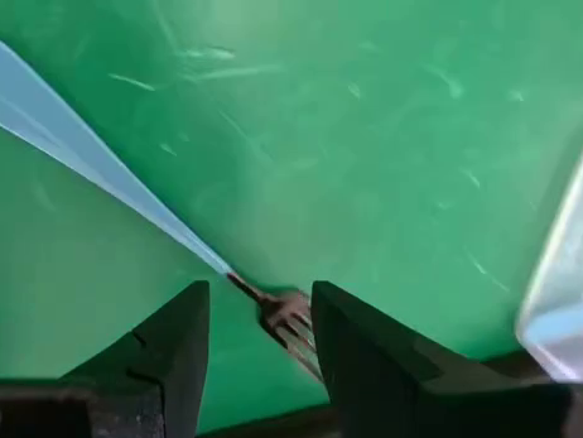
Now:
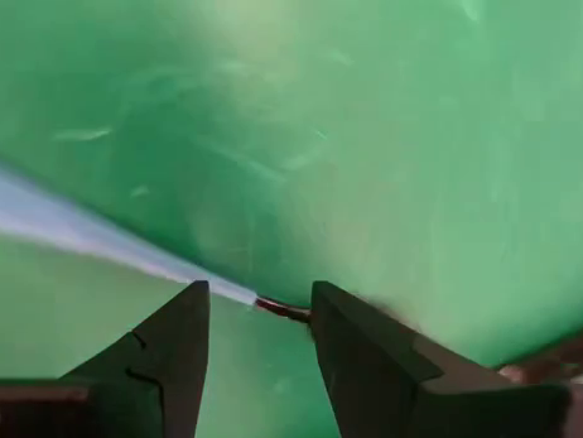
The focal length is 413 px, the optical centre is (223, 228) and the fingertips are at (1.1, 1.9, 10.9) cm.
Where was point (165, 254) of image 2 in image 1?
[165, 209]
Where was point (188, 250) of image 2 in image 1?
[182, 209]
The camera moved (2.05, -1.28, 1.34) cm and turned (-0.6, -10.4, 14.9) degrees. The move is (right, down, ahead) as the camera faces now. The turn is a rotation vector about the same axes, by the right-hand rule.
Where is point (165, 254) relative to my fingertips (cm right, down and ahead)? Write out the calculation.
Match in image 1: (165, 209)
Lens distortion: small
With the camera's turn undone = (165, 209) rotated by (0.6, 10.4, -14.9) degrees = (236, 211)
Parallax in x = 236 − 165 = 71 px
Pixels from centre = 236 − 223 = 13 px
Depth = (focal length × move right − pixels from centre × move ahead) / parallax = (413 × 2.05 − 13 × 1.34) / 71 = (846.65 − 17.42) / 71 = 829.23 / 71 = 11.7 cm
Right of the camera = (x − centre x) × depth / focal length = (165 − 223) × 11.7 / 413 = -1.6 cm
Down from the camera = (y − centre y) × depth / focal length = (254 − 228) × 11.7 / 413 = 0.7 cm
From the fingertips = (right, down, depth) − fingertips = (-1.6, 0.7, 11.7) − (1.1, 1.9, 10.9) = (-2.7, -1.2, 0.8) cm
If I closed now, would that point be between the fingertips? maybe
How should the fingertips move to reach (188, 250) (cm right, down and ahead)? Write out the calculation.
Match in image 1: (182, 209)
Lens distortion: small
With the camera's turn undone = (182, 209) rotated by (0.6, 10.4, -14.9) degrees = (252, 206)
Parallax in x = 252 − 188 = 64 px
Pixels from centre = 252 − 223 = 29 px
Depth = (focal length × move right − pixels from centre × move ahead) / parallax = (413 × 2.05 − 29 × 1.34) / 64 = (846.65 − 38.86) / 64 = 807.79 / 64 = 12.6 cm
Right of the camera = (x − centre x) × depth / focal length = (188 − 223) × 12.6 / 413 = -1.1 cm
Down from the camera = (y − centre y) × depth / focal length = (250 − 228) × 12.6 / 413 = 0.7 cm
From the fingertips = (right, down, depth) − fingertips = (-1.1, 0.7, 12.6) − (1.1, 1.9, 10.9) = (-2.2, -1.2, 1.7) cm
If I closed now, would that point be between the fingertips? no
